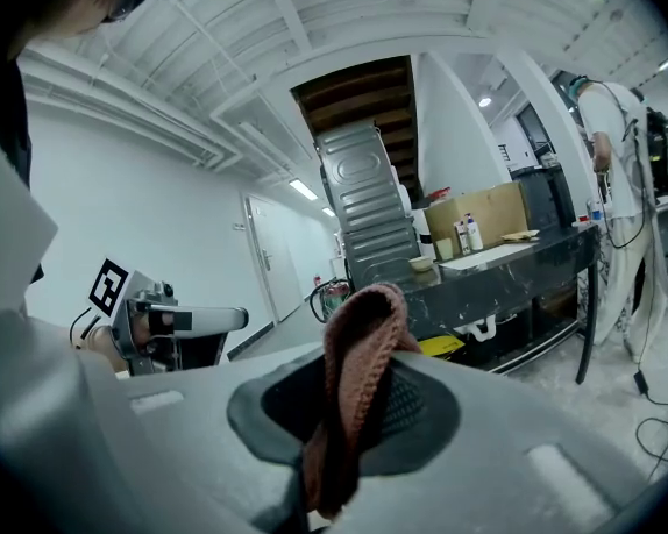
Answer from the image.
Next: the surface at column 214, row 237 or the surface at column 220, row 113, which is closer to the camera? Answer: the surface at column 220, row 113
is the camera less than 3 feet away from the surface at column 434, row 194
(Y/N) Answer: N
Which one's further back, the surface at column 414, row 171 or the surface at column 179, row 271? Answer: the surface at column 414, row 171
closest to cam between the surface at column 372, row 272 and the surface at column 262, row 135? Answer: the surface at column 372, row 272
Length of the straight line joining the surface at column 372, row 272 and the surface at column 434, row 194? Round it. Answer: roughly 3 feet
